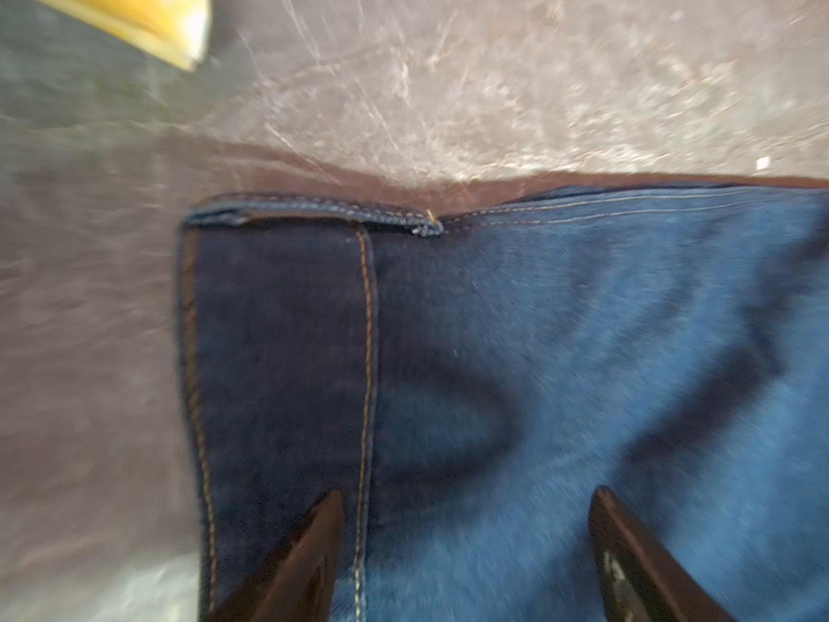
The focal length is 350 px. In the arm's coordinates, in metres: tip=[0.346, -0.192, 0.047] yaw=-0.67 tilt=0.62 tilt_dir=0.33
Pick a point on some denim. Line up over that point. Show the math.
Denim: pixel (706, 348)
Where the gripper would land: (426, 462)
Error right in the picture ≈ 0.129 m
Error up in the picture ≈ 0.037 m
Picture right, in the arm's axes = (cos(yaw), sin(yaw)) = (cos(-0.67), sin(-0.67)) = (0.784, -0.621)
Picture up, in the arm's axes = (-sin(yaw), cos(yaw)) = (0.621, 0.784)
Move = error right × picture right + error up × picture up = 0.129 × (0.784, -0.621) + 0.037 × (0.621, 0.784) = (0.124, -0.051) m
Target = tip + move = (0.346, -0.192) + (0.124, -0.051) = (0.470, -0.243) m
Distance to move = √(0.124² + (-0.051)²) = 0.134 m
Lined up before the move (within 0.02 m)? 0.134 ≥ 0.02, so no
